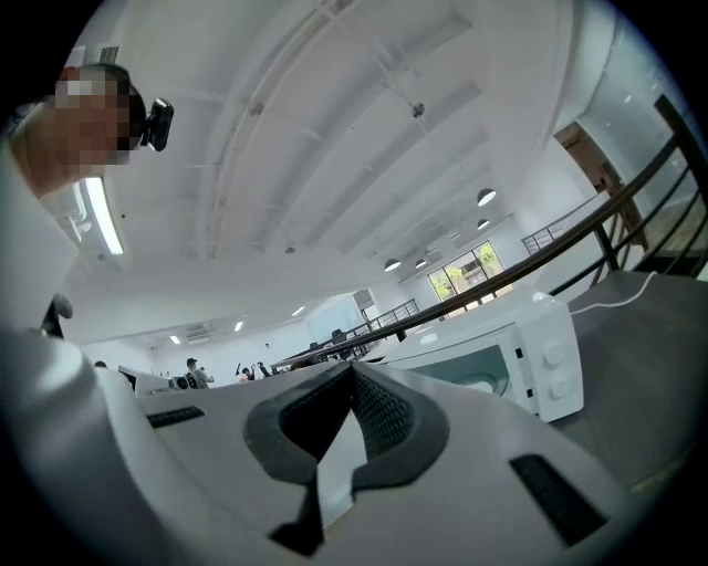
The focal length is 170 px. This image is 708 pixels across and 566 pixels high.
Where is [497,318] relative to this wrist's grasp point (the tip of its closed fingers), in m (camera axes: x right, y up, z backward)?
(0.310, -0.024, -0.180)

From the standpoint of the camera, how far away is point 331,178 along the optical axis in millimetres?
2987

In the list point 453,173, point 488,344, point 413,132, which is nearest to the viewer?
point 488,344

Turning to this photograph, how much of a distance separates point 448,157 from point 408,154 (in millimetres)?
1332

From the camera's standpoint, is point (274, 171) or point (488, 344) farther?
point (274, 171)

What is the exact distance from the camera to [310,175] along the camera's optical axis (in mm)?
2521

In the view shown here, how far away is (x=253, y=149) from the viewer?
180.5cm

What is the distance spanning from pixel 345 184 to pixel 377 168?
0.78 m

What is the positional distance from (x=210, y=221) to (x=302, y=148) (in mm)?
1961

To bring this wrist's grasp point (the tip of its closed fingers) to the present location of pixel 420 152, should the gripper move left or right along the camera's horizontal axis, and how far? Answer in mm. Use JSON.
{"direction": "right", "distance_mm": 1480}

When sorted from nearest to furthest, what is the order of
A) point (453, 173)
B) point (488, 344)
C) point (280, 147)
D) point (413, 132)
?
point (488, 344), point (280, 147), point (413, 132), point (453, 173)

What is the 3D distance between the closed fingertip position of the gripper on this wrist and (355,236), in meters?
5.35

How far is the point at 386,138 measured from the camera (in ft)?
8.31

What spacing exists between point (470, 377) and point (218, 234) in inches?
150.19

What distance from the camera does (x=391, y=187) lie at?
12.448 feet

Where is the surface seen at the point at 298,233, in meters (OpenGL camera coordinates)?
(-1.436, 1.254, -4.083)

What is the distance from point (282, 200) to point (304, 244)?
1805mm

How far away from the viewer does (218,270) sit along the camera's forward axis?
3.09 metres

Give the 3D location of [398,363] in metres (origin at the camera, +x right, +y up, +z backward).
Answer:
(0.116, -0.209, -0.400)

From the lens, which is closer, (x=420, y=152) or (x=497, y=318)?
(x=497, y=318)

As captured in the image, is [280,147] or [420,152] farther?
[420,152]

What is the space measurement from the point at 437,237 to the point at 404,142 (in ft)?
14.38

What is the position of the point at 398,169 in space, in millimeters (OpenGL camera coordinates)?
(1018, 2573, -3315)

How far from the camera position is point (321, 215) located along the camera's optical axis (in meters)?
3.84

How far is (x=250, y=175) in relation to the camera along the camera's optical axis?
215.3 centimetres

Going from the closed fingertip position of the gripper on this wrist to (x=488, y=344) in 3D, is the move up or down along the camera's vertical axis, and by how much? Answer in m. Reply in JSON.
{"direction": "down", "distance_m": 0.068}

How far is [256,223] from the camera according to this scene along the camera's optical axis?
10.219ft
